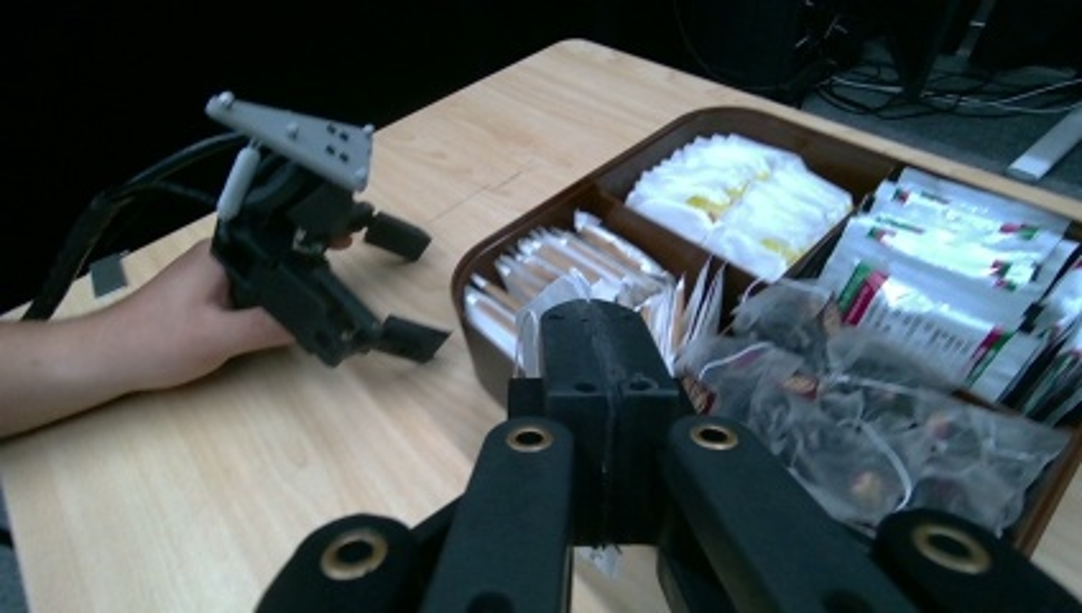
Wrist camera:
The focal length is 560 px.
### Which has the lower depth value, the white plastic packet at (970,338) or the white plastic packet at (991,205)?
The white plastic packet at (970,338) is closer to the camera.

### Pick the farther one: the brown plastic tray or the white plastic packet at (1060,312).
The brown plastic tray, it's more distant.

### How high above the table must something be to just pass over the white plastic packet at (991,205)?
It reaches 6.2 centimetres.

